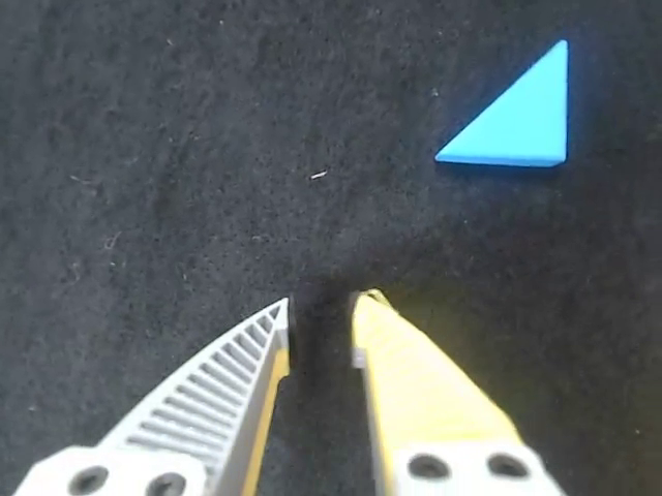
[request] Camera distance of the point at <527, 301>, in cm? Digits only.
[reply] 13.6
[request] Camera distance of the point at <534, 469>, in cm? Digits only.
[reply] 6.7
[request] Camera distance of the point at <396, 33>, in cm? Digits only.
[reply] 13.4
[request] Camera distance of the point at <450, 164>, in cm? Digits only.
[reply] 13.5
